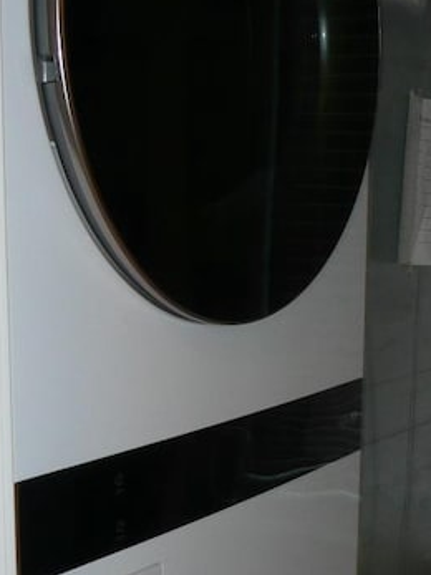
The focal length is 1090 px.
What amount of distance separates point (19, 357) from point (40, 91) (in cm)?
21

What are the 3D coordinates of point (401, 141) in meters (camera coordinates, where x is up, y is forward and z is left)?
(0.23, 1.74, -0.29)

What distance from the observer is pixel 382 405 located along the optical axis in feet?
5.92

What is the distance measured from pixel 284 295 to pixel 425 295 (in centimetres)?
77

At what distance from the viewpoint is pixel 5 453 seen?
89 centimetres

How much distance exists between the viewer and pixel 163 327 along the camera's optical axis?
3.46 ft

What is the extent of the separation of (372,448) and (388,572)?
25 cm

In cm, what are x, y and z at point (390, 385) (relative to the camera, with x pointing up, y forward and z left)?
(-16, 183, -29)

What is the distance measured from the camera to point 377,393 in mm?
1788

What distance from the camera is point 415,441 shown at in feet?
6.29

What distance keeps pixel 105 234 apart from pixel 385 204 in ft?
2.85

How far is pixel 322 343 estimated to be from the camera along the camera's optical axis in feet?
4.29

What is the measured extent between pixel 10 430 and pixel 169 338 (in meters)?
0.22

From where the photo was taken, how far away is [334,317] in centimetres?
133

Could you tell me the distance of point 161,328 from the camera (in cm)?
105

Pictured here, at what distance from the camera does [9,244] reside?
89cm

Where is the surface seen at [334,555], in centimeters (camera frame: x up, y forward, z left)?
(-34, 137, -15)

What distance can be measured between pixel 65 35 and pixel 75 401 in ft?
0.99
